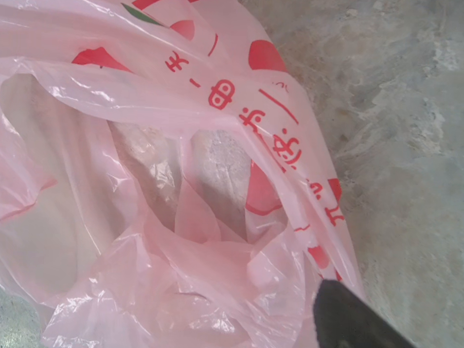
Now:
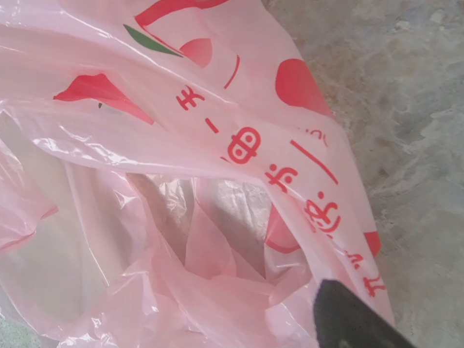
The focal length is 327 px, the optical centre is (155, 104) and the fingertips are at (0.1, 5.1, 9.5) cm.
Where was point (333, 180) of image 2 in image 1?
[295, 120]
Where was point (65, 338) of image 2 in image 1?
[64, 300]
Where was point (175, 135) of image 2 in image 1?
[165, 87]
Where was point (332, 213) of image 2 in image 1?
[294, 146]
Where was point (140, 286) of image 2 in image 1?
[134, 246]
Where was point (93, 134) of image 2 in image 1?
[98, 84]
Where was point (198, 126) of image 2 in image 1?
[183, 83]
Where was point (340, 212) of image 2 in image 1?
[301, 146]
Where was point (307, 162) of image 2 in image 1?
[273, 105]
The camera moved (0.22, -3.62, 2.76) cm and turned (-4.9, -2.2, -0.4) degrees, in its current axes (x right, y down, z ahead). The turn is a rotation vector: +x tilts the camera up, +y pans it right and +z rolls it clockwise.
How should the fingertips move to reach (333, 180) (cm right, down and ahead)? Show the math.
Match in image 1: (295, 120)
Lens distortion: small
With the camera's turn undone = (295, 120) rotated by (4.9, 2.2, 0.4) degrees = (310, 93)
Disparity in y = 93 - 180 = -87 px
Pixels from centre = 93 - 104 = -11 px
Depth = (focal length * move down - pixels from centre * move ahead) / disparity = (327 * (-3.62) - (-11) * 2.76) / (-87) = (-1183.74 - (-30.36)) / (-87) = -1153.38 / (-87) = 13.3 cm
Right of the camera ~ 7.3 cm
Down from the camera ~ 2.9 cm
From the fingertips = (right, down, depth) - fingertips = (7.3, 2.9, 13.3) - (0.1, 5.1, 9.5) = (7.2, -2.2, 3.8) cm
Is that point where the fingertips would close? no
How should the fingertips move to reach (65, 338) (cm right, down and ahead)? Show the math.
Match in image 1: (64, 300)
Lens distortion: small
With the camera's turn undone = (64, 300) rotated by (4.9, 2.2, 0.4) degrees = (80, 262)
Disparity in y = 262 - 338 = -76 px
Pixels from centre = 262 - 104 = 158 px
Depth = (focal length * move down - pixels from centre * move ahead) / disparity = (327 * (-3.62) - 158 * 2.76) / (-76) = (-1183.74 - 436.08) / (-76) = -1619.82 / (-76) = 21.3 cm
Right of the camera ~ -5.8 cm
Down from the camera ~ 14.1 cm
From the fingertips = (right, down, depth) - fingertips = (-5.8, 14.1, 21.3) - (0.1, 5.1, 9.5) = (-5.9, 9.0, 11.8) cm
Is that point where the fingertips would close? no
